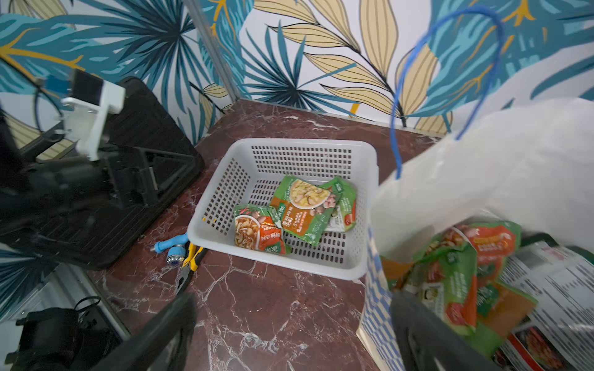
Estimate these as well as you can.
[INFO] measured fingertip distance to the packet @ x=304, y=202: 386 mm
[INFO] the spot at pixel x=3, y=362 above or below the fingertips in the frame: below
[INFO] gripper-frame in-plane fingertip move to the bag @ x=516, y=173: right by 287 mm, down by 22 mm
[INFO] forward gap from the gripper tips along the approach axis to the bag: 184 mm
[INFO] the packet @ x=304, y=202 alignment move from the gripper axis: right by 25 mm, down by 165 mm
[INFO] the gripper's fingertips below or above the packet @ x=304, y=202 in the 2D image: below
